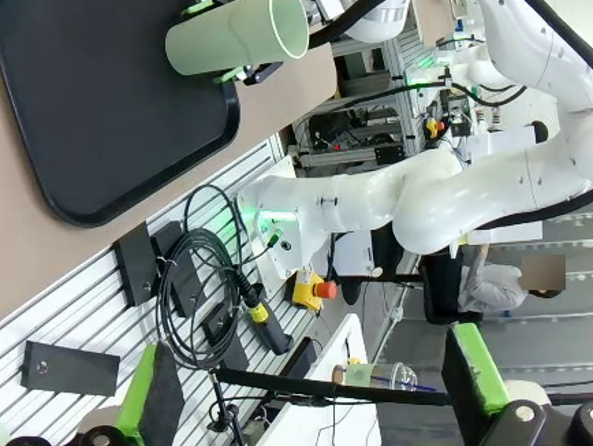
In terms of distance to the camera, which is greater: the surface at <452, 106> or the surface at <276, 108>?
the surface at <452, 106>
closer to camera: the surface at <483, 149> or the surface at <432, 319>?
the surface at <483, 149>
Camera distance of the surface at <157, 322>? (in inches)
28.4 inches
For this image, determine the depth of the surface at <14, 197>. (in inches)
15.3 inches
